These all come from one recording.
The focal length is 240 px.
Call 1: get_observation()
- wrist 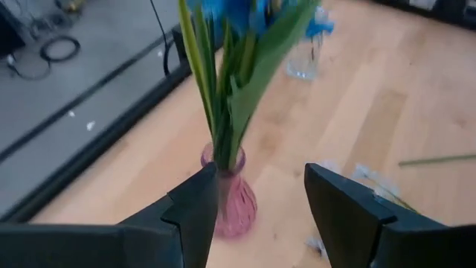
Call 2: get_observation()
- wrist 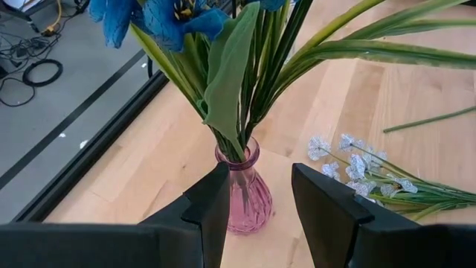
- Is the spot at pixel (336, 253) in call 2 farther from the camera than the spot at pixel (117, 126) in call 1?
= no
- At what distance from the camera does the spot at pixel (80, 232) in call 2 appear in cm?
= 3.5
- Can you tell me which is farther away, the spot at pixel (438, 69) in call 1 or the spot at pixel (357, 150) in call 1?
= spot at pixel (438, 69) in call 1
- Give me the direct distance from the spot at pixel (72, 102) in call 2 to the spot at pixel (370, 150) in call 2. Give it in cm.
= 186.7
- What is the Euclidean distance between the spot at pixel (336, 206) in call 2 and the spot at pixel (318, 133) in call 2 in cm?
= 31.2
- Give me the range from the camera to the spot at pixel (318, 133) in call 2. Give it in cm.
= 36.4
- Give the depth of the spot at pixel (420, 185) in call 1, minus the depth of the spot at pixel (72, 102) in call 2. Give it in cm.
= -130.2
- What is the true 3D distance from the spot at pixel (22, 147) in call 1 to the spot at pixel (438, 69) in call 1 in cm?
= 186.5
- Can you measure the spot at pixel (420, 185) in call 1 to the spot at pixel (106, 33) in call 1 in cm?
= 229.6
